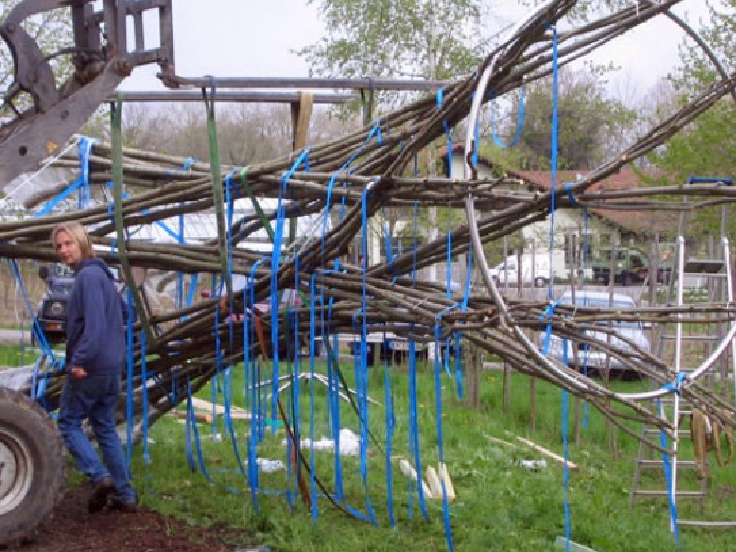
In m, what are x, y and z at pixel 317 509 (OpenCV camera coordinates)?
(-0.33, 1.52, 6.96)

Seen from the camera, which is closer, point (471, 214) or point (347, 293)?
point (471, 214)

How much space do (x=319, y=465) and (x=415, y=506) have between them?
1341mm

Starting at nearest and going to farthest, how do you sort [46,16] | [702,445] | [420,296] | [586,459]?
[702,445]
[420,296]
[586,459]
[46,16]

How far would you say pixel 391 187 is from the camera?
588 cm

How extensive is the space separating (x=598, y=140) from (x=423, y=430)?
16657 millimetres

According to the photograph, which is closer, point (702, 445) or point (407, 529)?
point (702, 445)

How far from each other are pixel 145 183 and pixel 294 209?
1.01 m

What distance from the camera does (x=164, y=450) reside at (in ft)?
28.6

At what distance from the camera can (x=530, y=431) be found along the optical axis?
1073 centimetres

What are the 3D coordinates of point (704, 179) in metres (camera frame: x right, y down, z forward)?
(1.99, -0.57, 6.33)

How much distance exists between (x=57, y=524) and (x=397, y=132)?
3.21 meters

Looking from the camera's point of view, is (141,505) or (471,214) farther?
(141,505)

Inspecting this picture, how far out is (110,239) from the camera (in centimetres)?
697

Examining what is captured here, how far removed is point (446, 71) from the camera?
18791mm

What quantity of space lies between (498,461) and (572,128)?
13428mm

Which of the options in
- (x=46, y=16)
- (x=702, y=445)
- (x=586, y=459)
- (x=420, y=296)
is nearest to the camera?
(x=702, y=445)

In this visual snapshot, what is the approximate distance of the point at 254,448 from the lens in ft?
22.4

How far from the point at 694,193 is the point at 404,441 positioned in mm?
5180

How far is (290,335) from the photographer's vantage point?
7087mm

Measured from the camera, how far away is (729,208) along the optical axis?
11.6 m

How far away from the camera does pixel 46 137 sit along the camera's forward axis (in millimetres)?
6280

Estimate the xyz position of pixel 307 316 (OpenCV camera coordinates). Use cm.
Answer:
(-40, 26, 691)
